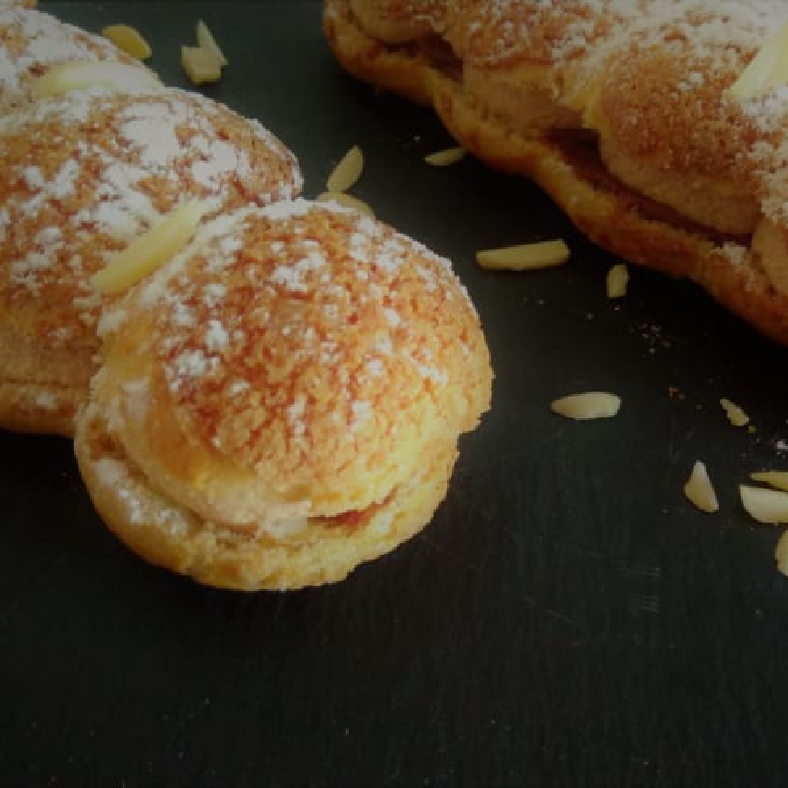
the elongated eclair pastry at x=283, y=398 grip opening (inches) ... 2.0
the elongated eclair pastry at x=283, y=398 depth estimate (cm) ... 18.5
